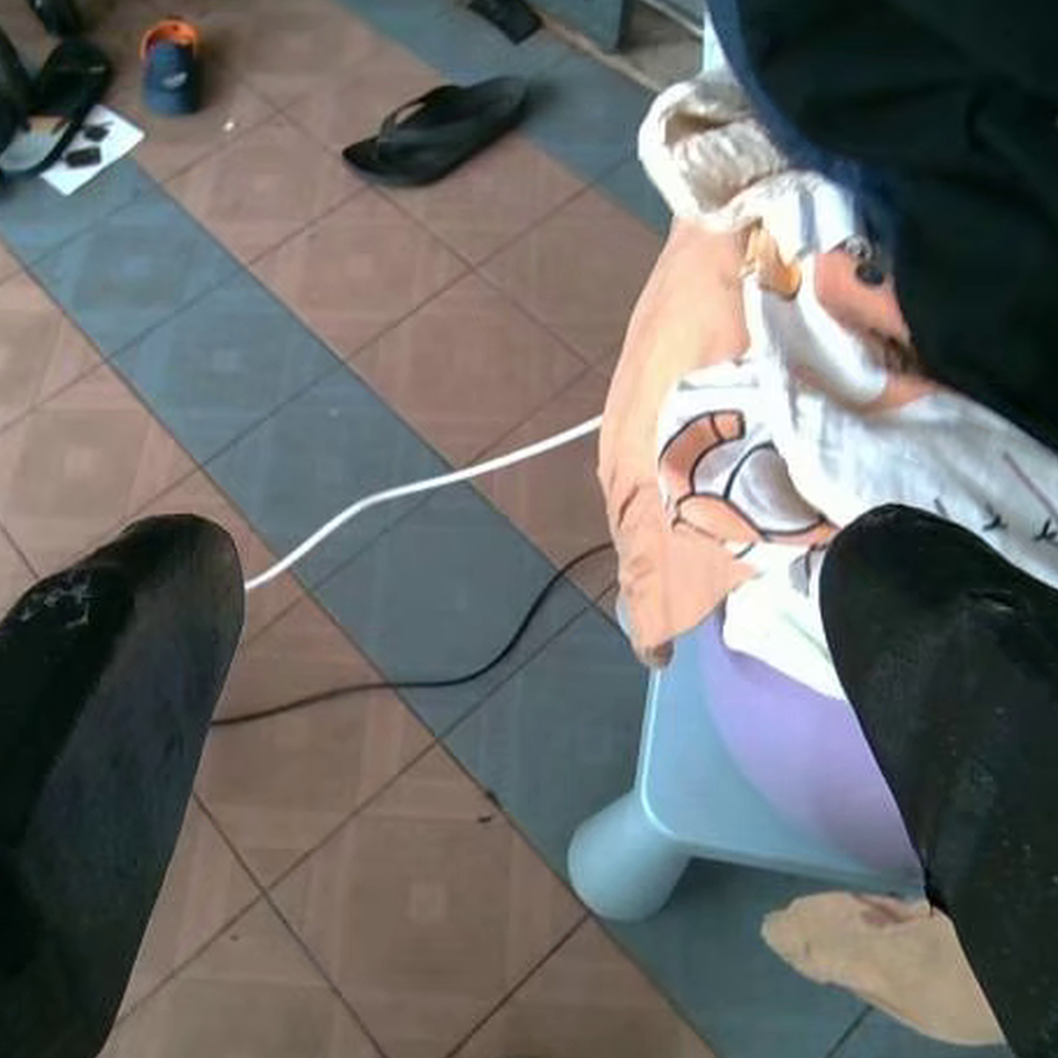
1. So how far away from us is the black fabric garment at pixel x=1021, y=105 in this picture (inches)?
8.0in
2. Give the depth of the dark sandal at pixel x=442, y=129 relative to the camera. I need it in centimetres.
112.2cm
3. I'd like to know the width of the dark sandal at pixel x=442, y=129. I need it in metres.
0.092m
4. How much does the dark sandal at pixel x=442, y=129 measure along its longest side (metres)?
0.224m
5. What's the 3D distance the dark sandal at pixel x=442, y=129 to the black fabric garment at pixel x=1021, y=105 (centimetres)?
100.2cm
